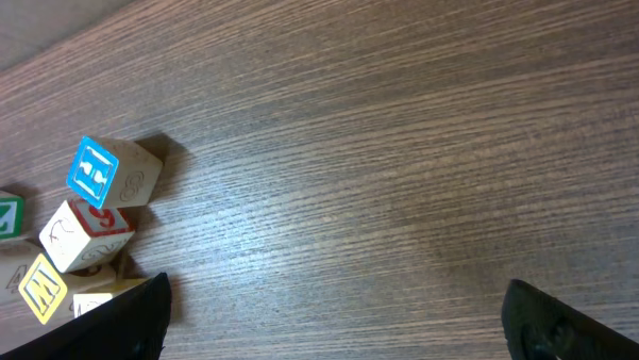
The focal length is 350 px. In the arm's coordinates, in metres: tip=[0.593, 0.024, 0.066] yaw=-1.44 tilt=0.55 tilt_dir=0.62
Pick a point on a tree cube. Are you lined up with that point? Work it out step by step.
Tree cube: pixel (114, 172)
Where the gripper would land: (379, 249)
Error right in the picture ≈ -0.133 m
Error up in the picture ≈ 0.037 m
Picture right, in the arm's axes = (cos(yaw), sin(yaw)) = (cos(-1.44), sin(-1.44)) = (0.130, -0.991)
Picture up, in the arm's axes = (-sin(yaw), cos(yaw)) = (0.991, 0.130)
Move = error right × picture right + error up × picture up = -0.133 × (0.130, -0.991) + 0.037 × (0.991, 0.130) = (0.019, 0.137) m
Goal = tip + move = (0.593, 0.024) + (0.019, 0.137) = (0.612, 0.161) m
Length of the move = √(0.019² + 0.137²) = 0.138 m
Lined up (within 0.02 m)? 0.138 ≥ 0.02, so no
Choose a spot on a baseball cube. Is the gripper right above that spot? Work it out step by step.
Baseball cube: pixel (48, 288)
Where the gripper would land: (379, 249)
Error right in the picture ≈ -0.179 m
Error up in the picture ≈ -0.027 m
Picture right, in the arm's axes = (cos(yaw), sin(yaw)) = (cos(-1.44), sin(-1.44)) = (0.130, -0.991)
Picture up, in the arm's axes = (-sin(yaw), cos(yaw)) = (0.991, 0.130)
Move = error right × picture right + error up × picture up = -0.179 × (0.130, -0.991) + (-0.027) × (0.991, 0.130) = (-0.050, 0.174) m
Goal = tip + move = (0.593, 0.024) + (-0.050, 0.174) = (0.543, 0.198) m
Length of the move = √((-0.050)² + 0.174²) = 0.181 m
Lined up (within 0.02 m)? 0.181 ≥ 0.02, so no
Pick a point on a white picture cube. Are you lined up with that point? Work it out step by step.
White picture cube: pixel (19, 251)
Where the gripper would land: (379, 249)
Error right in the picture ≈ -0.235 m
Error up in the picture ≈ -0.014 m
Picture right, in the arm's axes = (cos(yaw), sin(yaw)) = (cos(-1.44), sin(-1.44)) = (0.130, -0.991)
Picture up, in the arm's axes = (-sin(yaw), cos(yaw)) = (0.991, 0.130)
Move = error right × picture right + error up × picture up = -0.235 × (0.130, -0.991) + (-0.014) × (0.991, 0.130) = (-0.044, 0.231) m
Goal = tip + move = (0.593, 0.024) + (-0.044, 0.231) = (0.549, 0.255) m
Length of the move = √((-0.044)² + 0.231²) = 0.235 m
Lined up (within 0.02 m)? 0.235 ≥ 0.02, so no
